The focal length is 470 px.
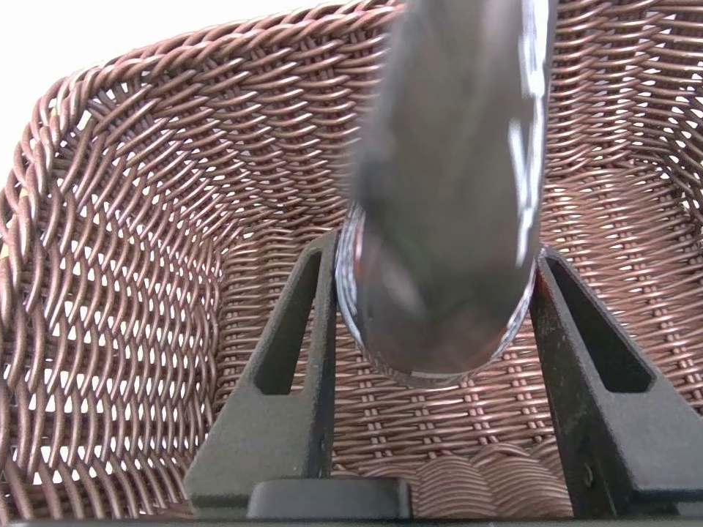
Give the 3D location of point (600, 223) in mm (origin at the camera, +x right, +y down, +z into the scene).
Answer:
(122, -20, 222)

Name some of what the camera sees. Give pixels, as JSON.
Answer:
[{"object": "black tube", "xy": [452, 146]}]

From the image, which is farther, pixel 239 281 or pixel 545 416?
pixel 239 281

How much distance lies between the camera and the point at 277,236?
0.254m

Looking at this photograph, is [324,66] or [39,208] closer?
[39,208]

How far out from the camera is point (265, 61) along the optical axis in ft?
0.628

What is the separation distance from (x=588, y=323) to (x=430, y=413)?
0.391 ft

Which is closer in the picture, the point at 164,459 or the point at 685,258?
the point at 164,459

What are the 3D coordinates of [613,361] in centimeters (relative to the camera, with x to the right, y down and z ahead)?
(5.0, 1.9, 8.6)

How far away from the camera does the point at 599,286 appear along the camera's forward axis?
0.207 meters

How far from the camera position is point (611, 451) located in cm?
6.7

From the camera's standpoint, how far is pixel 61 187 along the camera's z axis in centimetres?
18.0

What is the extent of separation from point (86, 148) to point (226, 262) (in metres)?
0.083

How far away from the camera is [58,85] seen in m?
0.197

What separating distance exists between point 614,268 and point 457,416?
3.95 inches

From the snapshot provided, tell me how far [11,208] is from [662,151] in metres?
0.274

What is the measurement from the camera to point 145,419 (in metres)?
0.184

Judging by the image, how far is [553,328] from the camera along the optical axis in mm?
97
